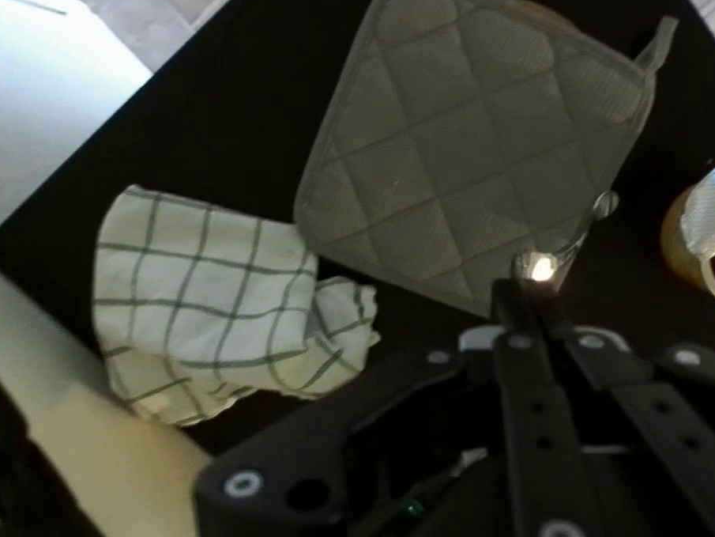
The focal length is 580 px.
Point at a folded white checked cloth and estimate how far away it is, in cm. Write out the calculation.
Position in the image: (205, 300)
Endpoints: (92, 289), (366, 358)
Size in the image = sqrt((366 - 92)^2 + (358 - 289)^2) = 283 px
True size ≈ 19.6 cm
Depth = focal length * true size / size in the image = 580 * 19.6 / 283 = 40.2 cm
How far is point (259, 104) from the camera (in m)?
0.41
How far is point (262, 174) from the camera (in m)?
0.42
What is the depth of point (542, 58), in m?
0.40
